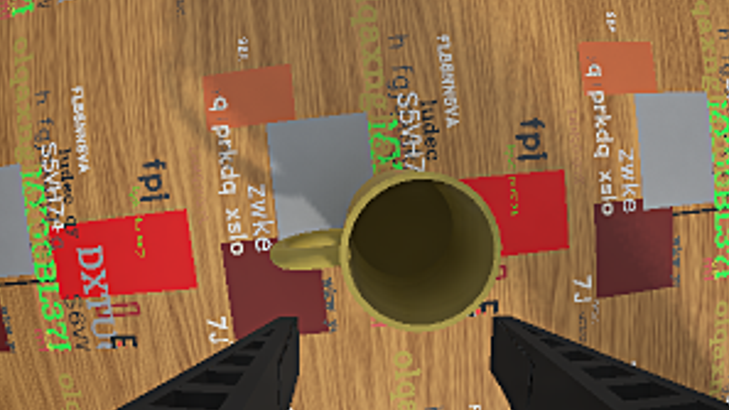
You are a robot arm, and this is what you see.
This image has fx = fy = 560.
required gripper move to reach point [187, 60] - 4.5 inches left, then 4.4 inches up, then 7.7 inches forward.
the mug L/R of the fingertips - Right.
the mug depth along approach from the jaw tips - 7.5 inches.
